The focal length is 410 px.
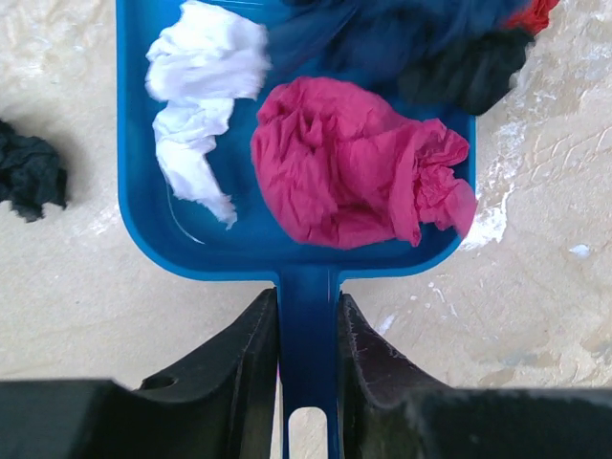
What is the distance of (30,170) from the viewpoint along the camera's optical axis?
155 mm

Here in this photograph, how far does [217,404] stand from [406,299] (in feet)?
0.449

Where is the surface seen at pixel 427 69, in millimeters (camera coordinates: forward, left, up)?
(133, -40, 53)

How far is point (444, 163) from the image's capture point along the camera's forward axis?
0.121 meters

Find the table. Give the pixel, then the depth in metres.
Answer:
(586, 239), 0.182 metres

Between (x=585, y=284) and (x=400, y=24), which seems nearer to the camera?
(x=400, y=24)

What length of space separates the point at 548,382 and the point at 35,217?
24.0 centimetres

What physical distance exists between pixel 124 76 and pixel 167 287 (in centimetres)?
9.1

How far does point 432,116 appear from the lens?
0.146 metres

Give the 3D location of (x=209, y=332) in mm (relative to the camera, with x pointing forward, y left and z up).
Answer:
(189, 43, -47)

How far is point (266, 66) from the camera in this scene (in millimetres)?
132

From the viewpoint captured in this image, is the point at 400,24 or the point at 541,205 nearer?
the point at 400,24

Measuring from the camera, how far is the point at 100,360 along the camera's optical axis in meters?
0.191

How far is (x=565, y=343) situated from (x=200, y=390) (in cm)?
19.5

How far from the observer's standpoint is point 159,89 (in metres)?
0.125

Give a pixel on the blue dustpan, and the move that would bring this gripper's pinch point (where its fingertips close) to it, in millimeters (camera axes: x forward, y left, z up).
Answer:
(146, 219), offset (-15, 51, 29)

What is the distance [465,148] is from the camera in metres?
0.123

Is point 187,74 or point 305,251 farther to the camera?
point 305,251

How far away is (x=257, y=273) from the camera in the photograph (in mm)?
128
